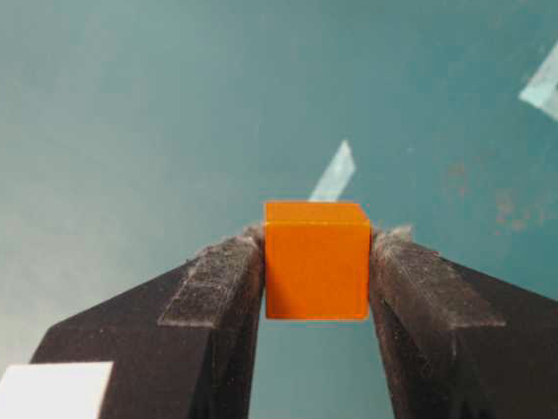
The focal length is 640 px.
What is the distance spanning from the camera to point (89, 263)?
31.6 cm

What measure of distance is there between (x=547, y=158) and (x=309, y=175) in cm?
11.8

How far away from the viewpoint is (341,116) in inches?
12.01

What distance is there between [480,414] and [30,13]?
0.899 feet

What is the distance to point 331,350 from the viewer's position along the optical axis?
13.17 inches

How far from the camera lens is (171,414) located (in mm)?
79

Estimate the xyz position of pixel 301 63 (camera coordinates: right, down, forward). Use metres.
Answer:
(0.011, -0.068, 0.298)

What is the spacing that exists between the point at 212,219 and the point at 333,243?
0.18 meters

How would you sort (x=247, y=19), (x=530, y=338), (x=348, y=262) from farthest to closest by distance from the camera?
(x=247, y=19) > (x=348, y=262) > (x=530, y=338)

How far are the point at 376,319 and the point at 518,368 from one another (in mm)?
66

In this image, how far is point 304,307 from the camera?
0.15 m

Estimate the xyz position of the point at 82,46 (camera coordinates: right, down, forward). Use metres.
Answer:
(-0.089, -0.074, 0.292)

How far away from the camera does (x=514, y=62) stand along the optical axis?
30.3 cm

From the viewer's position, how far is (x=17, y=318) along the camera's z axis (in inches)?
12.61

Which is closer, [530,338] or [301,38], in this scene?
[530,338]

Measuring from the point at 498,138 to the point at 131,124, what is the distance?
0.577 feet

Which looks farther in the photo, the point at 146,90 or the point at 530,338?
the point at 146,90

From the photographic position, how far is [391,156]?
31.1cm

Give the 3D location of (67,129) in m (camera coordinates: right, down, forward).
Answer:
(-0.098, -0.037, 0.300)

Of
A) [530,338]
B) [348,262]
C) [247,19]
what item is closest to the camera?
[530,338]

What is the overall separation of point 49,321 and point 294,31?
0.610 feet

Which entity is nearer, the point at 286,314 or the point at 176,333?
the point at 176,333

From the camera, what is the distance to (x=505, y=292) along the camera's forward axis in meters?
0.10
